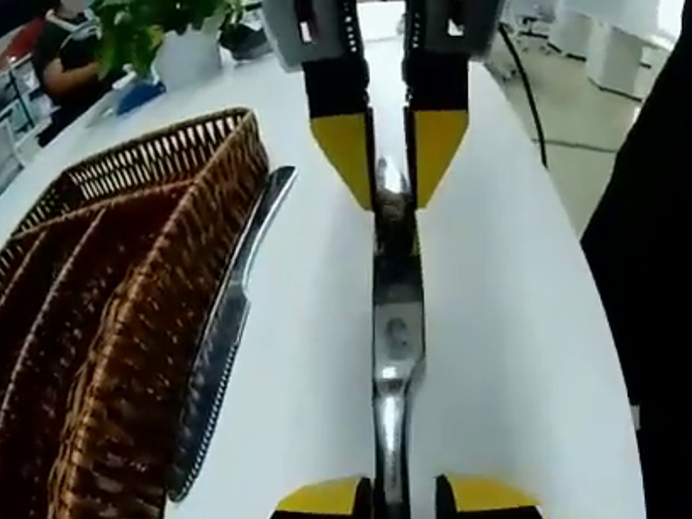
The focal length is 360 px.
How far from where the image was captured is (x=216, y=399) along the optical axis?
0.143 meters

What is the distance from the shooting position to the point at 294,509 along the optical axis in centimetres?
8.1

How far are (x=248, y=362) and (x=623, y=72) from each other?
11.553 feet

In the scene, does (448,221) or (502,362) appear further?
(448,221)

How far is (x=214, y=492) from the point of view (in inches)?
4.46

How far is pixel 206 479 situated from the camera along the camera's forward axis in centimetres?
11.8

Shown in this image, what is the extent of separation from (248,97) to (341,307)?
1.251 feet

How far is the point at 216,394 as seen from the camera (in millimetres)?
144

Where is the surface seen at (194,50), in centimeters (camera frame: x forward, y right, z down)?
(56.9, -30.3, -42.0)

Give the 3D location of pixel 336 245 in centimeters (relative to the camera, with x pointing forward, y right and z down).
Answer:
(19.9, -0.5, -0.8)

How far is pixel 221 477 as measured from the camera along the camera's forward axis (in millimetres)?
118

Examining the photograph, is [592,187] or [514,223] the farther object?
[592,187]

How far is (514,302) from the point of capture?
155 millimetres

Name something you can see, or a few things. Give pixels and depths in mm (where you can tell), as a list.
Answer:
- table knife (226, 333): 167 mm
- white table (509, 333): 144 mm
- brown wicker cutlery tray (68, 418)
- metal utensil (394, 333): 136 mm

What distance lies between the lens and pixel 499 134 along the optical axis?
27.4 cm

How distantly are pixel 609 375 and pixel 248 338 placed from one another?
0.169 m

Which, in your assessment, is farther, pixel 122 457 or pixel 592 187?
pixel 592 187

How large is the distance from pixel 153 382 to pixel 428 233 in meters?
0.157
